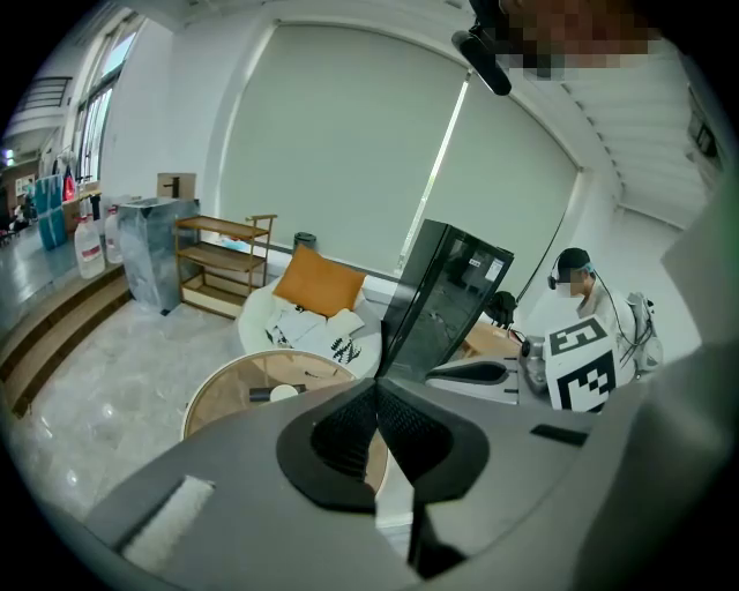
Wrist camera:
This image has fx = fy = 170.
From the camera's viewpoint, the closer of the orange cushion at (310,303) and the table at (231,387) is the table.
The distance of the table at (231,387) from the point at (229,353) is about 25 inches.
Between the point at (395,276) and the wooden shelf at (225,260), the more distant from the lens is the point at (395,276).
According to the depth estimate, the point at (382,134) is 39 inches from the camera.
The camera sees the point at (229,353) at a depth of 35 inches.
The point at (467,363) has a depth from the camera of 8 inches.
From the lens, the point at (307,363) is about 24 inches away.
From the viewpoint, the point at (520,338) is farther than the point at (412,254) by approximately 9 inches.
